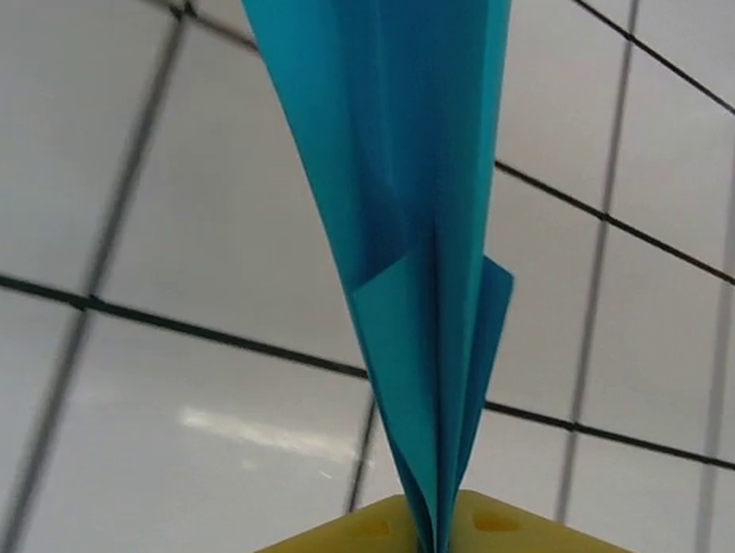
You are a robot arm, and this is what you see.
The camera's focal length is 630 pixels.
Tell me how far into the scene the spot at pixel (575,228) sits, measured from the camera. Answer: Roughly 11.2 inches.
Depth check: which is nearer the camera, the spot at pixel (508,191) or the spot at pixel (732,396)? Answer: The spot at pixel (508,191).
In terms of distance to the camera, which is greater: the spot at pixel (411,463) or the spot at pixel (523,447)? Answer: The spot at pixel (523,447).
